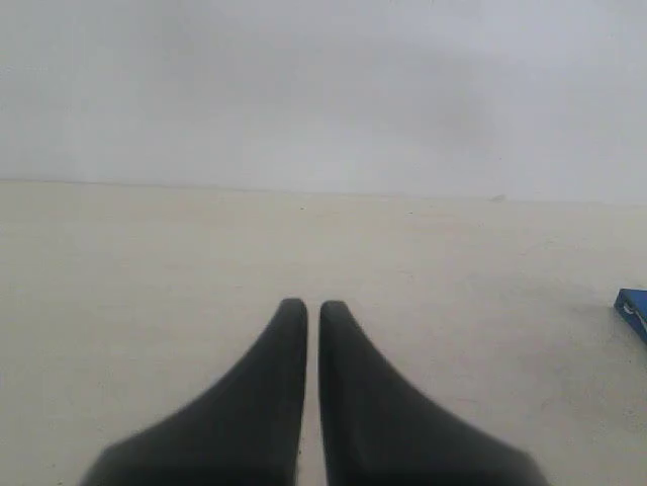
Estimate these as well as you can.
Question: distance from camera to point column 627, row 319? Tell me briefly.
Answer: Depth: 18.8 inches.

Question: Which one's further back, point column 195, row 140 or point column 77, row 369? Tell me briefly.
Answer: It's point column 195, row 140.

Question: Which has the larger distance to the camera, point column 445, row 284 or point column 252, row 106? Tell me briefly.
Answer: Point column 252, row 106.

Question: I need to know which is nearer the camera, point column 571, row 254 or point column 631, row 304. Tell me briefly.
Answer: Point column 631, row 304 is nearer the lens.

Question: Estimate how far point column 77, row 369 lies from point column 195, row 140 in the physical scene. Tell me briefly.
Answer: That's roughly 13.2 inches.

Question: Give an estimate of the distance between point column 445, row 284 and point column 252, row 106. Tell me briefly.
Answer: Roughly 12.3 inches.

